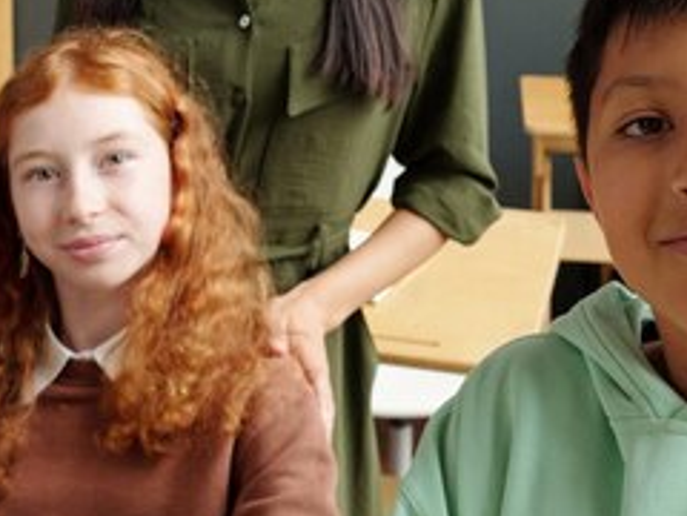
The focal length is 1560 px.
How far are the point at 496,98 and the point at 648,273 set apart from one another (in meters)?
3.83

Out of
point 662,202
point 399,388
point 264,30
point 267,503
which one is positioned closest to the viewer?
point 662,202

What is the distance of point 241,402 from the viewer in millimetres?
1292

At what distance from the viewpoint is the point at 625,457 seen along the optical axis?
36.9 inches

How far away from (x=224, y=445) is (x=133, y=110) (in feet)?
0.98

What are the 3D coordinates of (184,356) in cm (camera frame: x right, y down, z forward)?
(-13, 8, 128)

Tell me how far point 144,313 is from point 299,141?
372mm

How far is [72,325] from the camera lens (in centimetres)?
135

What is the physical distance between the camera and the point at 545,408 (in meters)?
0.98

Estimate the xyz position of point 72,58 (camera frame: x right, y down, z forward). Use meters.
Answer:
(-0.24, -0.17, 1.35)

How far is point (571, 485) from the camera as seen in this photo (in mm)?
954

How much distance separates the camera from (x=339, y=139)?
163 cm

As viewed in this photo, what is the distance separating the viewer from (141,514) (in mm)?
1268

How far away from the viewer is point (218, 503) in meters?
1.27

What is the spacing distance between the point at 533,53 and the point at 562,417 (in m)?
3.82

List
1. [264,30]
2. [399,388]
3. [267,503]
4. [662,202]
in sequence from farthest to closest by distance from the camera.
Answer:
[399,388] → [264,30] → [267,503] → [662,202]

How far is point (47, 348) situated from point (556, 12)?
11.7 feet

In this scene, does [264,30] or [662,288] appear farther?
[264,30]

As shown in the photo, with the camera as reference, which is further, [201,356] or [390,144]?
[390,144]

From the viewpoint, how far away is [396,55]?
161 cm

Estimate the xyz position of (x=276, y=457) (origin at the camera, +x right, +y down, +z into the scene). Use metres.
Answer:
(-0.06, 0.16, 1.28)

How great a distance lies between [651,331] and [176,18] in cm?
75

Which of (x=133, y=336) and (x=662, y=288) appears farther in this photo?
(x=133, y=336)
